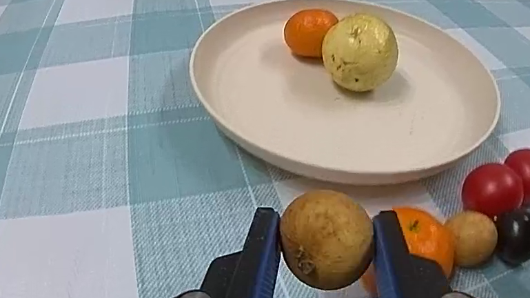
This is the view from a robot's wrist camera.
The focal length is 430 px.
> In a selfie-style mirrored version of this photo, is the yellow fruit at column 362, row 45 on the left side?
Yes.
> If the teal checked cloth at column 52, row 175 were nudged toward the picture's centre line, which way would it travel, right or left?
Right.
